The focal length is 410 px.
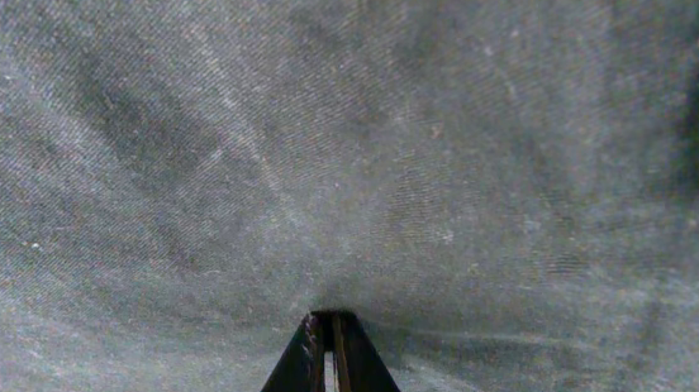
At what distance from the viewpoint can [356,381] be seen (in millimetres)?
63

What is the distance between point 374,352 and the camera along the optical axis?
0.073 meters

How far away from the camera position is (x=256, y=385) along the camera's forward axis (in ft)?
0.376

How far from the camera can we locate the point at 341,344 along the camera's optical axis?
7.7cm

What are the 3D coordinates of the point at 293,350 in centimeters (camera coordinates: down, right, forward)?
(2.7, -1.0, 7.3)

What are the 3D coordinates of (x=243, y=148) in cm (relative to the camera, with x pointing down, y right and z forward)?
(-0.8, -1.9, 7.1)

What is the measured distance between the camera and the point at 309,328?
8.2 centimetres

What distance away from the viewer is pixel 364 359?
0.070m

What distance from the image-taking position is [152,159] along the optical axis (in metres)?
0.074

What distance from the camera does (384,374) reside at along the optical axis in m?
0.065

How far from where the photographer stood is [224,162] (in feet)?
0.239
